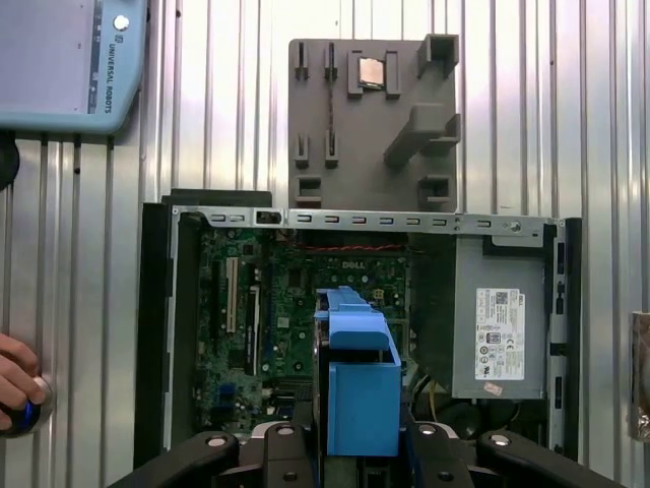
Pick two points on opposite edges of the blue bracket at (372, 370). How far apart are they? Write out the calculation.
Real size ≈ 2.0 cm
Edges: (329, 375), (400, 368)
Size in pixels = √((400 − 329)² + (375 − 368)²) = 71 px
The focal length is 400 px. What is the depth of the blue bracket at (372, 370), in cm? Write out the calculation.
Depth = focal length × real size / size in pixels = 400 × 2.0 / 71 = 11.3 cm
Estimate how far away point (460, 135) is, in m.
0.465
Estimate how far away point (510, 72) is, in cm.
51.6
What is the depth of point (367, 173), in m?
0.495
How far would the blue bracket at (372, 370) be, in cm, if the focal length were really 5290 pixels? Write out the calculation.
Depth = focal length × real size / size in pixels = 5290 × 2.0 / 71 = 149.0 cm
